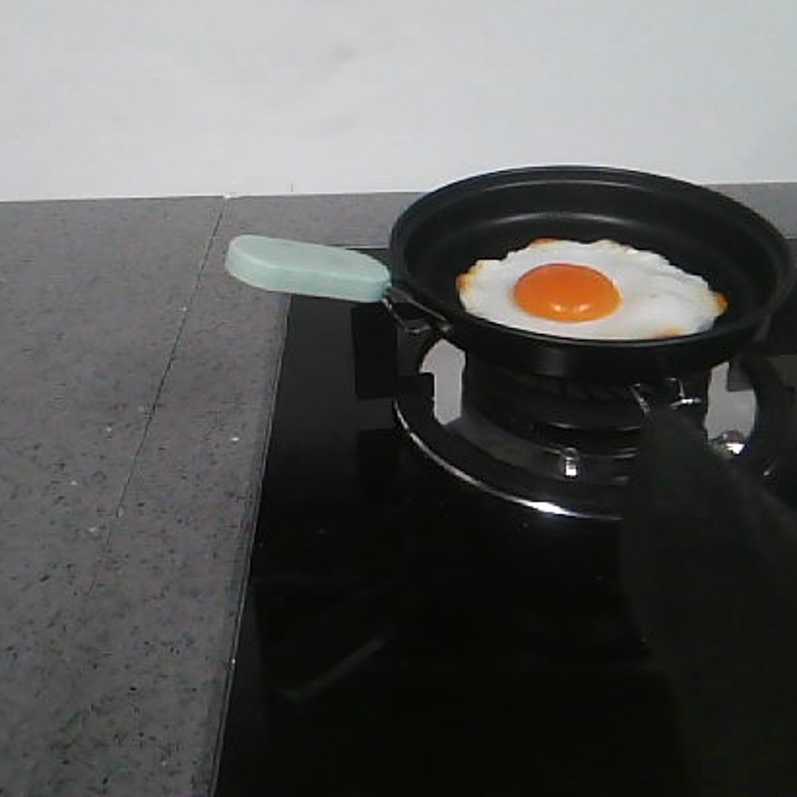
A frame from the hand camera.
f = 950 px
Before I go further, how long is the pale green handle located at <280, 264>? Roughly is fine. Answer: approx. 0.06 metres
